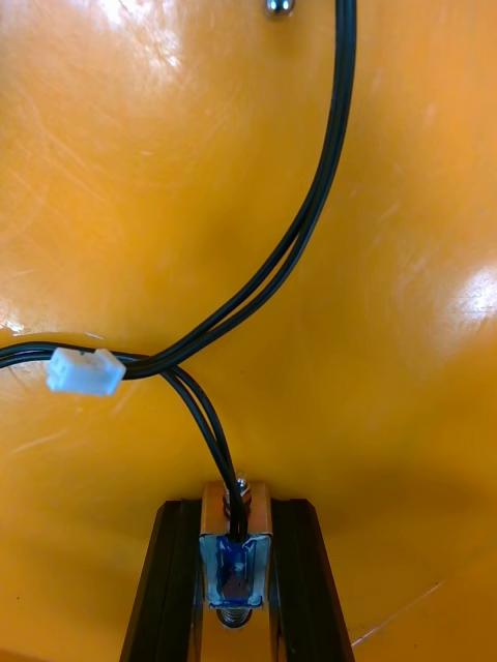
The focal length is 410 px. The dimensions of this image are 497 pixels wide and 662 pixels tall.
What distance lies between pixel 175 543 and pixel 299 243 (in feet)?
0.216

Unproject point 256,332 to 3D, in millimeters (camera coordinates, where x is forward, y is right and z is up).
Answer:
(78, 3, -2)

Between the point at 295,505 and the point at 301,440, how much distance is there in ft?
0.054

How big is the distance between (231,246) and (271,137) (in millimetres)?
19

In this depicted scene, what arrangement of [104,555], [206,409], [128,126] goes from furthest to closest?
[104,555]
[206,409]
[128,126]

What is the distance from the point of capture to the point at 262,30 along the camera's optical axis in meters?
0.057

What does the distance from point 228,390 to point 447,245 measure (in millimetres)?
49

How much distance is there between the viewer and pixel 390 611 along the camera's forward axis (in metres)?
0.122

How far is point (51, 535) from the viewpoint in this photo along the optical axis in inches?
4.00

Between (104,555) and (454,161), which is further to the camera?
(104,555)

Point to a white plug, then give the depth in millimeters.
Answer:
[86, 370], 53 millimeters

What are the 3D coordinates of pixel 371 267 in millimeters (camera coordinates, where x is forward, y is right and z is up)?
(73, 24, 10)

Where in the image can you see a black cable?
[300, 227]

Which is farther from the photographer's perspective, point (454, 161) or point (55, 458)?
point (55, 458)

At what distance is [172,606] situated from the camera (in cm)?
7.2

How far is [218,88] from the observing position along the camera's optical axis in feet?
0.196

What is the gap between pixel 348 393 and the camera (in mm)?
85

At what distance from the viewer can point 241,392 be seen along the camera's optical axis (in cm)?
8.4

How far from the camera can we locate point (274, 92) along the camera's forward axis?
60 mm
